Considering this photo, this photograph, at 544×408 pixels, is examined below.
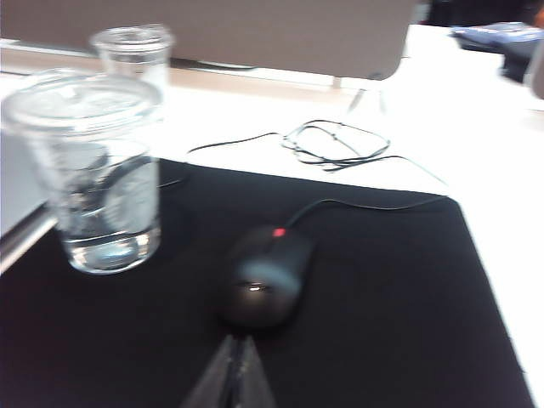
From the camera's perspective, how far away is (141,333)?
0.247 m

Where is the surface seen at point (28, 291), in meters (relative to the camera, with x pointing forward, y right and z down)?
(0.270, -0.173, 0.062)

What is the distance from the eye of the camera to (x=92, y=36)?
2.411 ft

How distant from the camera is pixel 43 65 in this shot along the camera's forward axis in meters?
0.711

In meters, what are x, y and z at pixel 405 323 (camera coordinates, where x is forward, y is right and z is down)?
(0.265, 0.088, 0.082)

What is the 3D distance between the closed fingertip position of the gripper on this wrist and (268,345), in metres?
0.159

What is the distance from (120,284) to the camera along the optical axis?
0.280 meters

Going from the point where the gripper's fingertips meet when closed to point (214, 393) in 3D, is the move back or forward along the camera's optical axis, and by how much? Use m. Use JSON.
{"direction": "back", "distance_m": 0.018}

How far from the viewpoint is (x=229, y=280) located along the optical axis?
255 mm

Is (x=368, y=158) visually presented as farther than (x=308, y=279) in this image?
Yes

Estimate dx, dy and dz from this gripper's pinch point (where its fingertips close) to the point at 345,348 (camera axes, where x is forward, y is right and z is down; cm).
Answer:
(15.1, 5.3, 5.6)

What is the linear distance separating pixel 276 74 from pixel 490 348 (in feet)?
1.992

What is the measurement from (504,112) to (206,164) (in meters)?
0.499

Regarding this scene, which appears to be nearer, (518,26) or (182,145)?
(182,145)

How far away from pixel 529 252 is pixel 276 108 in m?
0.385

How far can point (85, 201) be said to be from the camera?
0.248 meters

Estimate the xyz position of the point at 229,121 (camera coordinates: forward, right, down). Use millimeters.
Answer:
(543, -66, -114)

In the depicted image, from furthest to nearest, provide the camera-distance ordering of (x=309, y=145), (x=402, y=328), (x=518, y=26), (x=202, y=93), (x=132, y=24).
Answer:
(x=518, y=26) > (x=132, y=24) > (x=202, y=93) > (x=309, y=145) > (x=402, y=328)

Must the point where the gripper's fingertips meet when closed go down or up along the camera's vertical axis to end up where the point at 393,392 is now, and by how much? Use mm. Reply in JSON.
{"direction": "down", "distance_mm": 72}

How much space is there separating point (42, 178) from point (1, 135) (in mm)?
248

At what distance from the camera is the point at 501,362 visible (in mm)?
244

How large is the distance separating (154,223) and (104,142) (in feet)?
0.289

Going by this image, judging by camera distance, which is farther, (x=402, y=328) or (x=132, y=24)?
(x=132, y=24)

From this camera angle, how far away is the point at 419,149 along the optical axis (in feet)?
1.645

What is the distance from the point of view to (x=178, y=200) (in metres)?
0.370

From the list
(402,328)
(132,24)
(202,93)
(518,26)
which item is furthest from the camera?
(518,26)

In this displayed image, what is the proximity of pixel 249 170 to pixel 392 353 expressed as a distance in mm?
251
